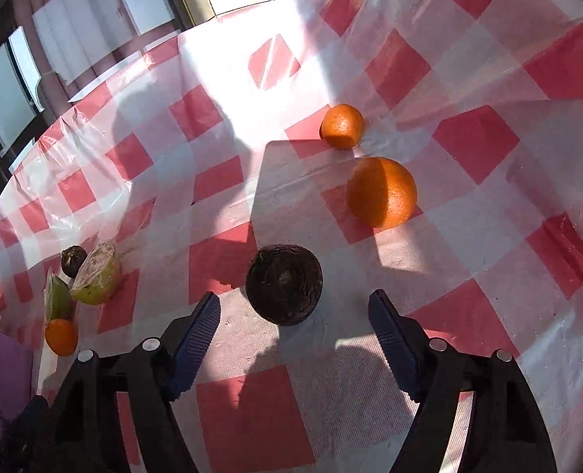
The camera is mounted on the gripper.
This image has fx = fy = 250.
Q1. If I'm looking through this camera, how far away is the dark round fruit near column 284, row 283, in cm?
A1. 11.9 cm, roughly.

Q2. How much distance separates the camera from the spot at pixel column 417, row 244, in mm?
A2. Maybe 137 mm.

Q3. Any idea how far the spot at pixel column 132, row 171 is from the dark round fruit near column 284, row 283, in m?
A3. About 0.290 m apart.

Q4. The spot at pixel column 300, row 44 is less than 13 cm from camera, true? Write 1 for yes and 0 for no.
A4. 0

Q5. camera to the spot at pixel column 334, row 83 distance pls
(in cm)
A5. Its depth is about 22.1 cm.

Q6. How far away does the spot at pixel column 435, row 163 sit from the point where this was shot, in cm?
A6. The depth is 16.8 cm.

